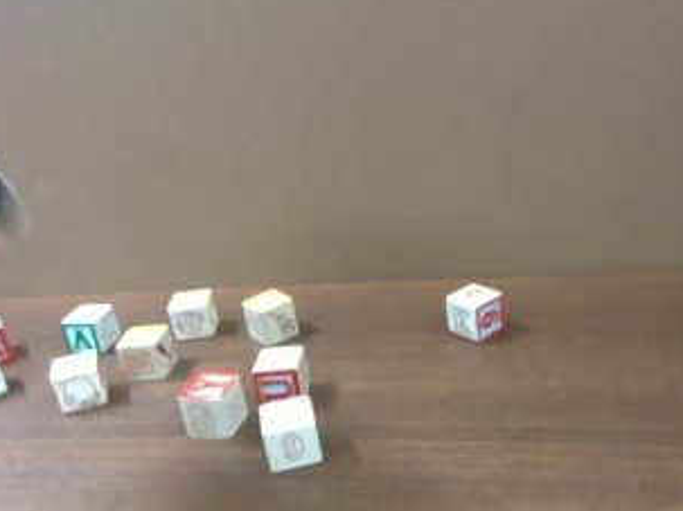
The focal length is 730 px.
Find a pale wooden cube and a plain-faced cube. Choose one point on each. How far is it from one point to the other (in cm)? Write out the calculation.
Pale wooden cube: at (77, 381), depth ≈ 49.5 cm
Plain-faced cube: at (474, 305), depth ≈ 52.2 cm
Offset across the image ≈ 27.6 cm
Depth offset = 52.2 - 49.5 = 2.7 cm
Total distance = sqrt(offset across the image^2 + depth offset^2) = sqrt(27.6^2 + 2.7^2) = 27.7 cm
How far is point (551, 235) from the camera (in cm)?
61.8
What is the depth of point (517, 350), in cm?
51.6
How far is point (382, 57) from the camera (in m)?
0.57
